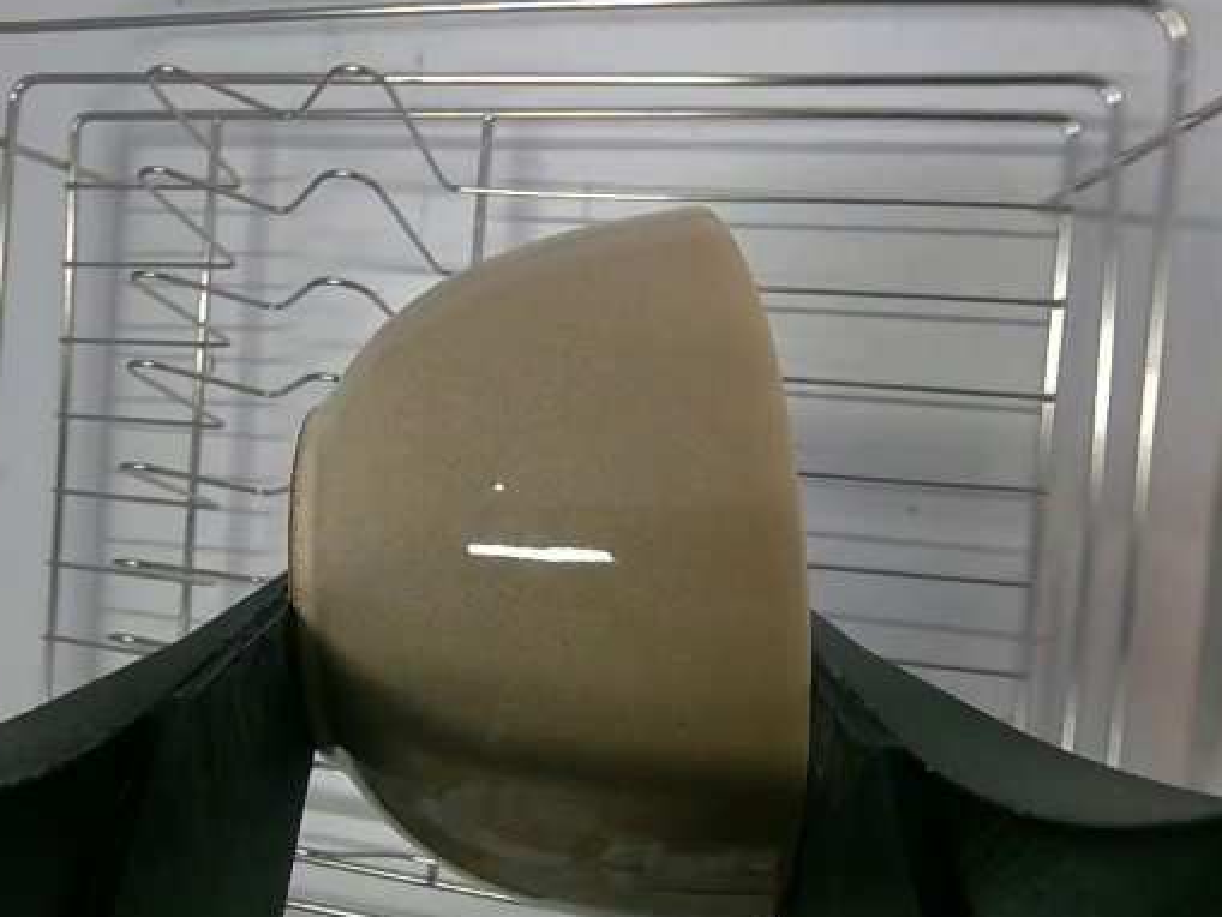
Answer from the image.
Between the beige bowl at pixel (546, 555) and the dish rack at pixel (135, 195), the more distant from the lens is the dish rack.
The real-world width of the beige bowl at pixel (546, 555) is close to 0.06 m.
